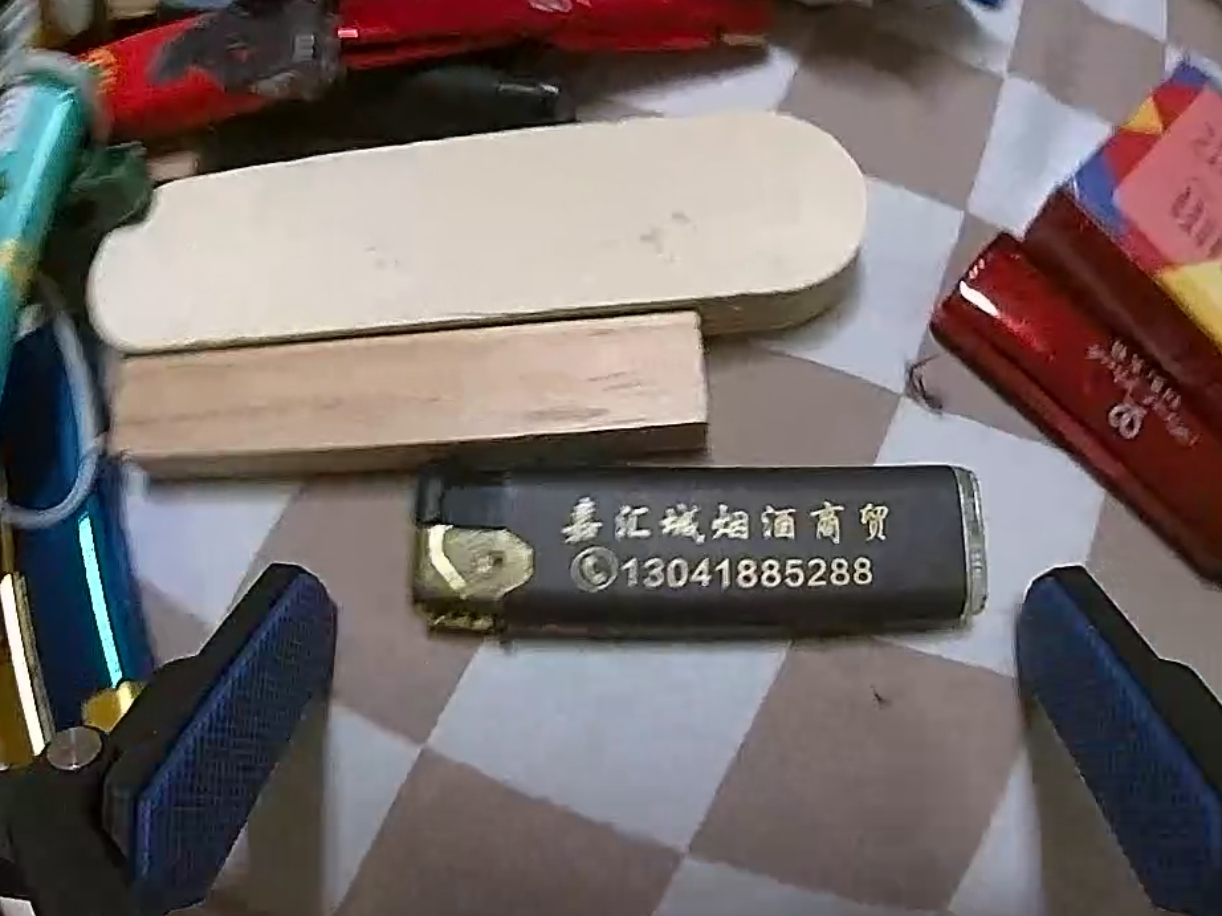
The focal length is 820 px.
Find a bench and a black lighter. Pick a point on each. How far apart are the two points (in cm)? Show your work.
Bench: at (673, 859), depth ≈ 9.6 cm
Black lighter: at (700, 552), depth ≈ 10.5 cm
Gap in the image plane ≈ 4.3 cm
Depth gap = 10.5 - 9.6 = 0.9 cm
Distance = √(gap in the image plane² + depth gap²) = √(4.3² + 0.9²) = 4.4 cm
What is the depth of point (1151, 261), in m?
0.12
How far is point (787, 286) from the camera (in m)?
0.12
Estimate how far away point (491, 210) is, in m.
0.12
